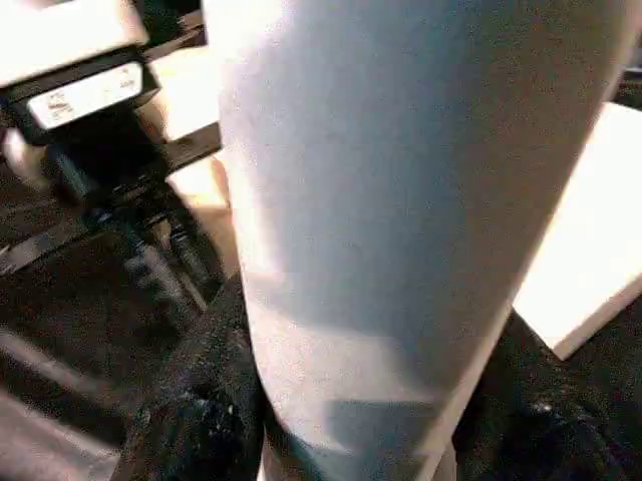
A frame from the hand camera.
(1) the camera and the point at (298, 392) more than 5.7 inches apart? (Y/N)
Solution: N
(2) Give a pixel on a tube, and its distance along the optical axis in inches. Answer none if you can't see it.
Solution: (401, 200), 1.7 inches
